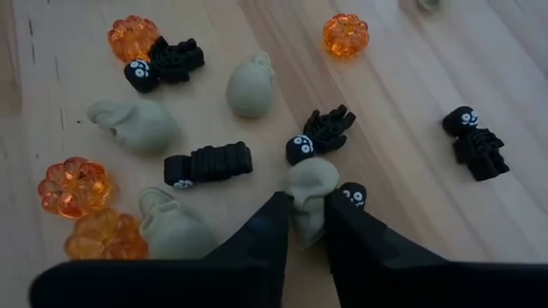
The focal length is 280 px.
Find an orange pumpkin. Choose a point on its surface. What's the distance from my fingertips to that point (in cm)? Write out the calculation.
Where the fingertips would meet: pixel (304, 203), depth ~ 10.9 cm
Orange pumpkin: pixel (74, 188), depth ~ 10.4 cm
Ahead = object depth - fingertip depth = 10.4 - 10.9 = -0.5 cm
Right of the fingertips ~ -8.7 cm
Down from the fingertips ~ -0.6 cm
Distance = sqrt(ahead**2 + right**2 + down**2) = sqrt((-0.5)**2 + (-8.7)**2 + (-0.6)**2) = 8.7 cm
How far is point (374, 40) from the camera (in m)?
0.151
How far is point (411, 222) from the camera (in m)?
0.119
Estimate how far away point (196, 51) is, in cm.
12.7
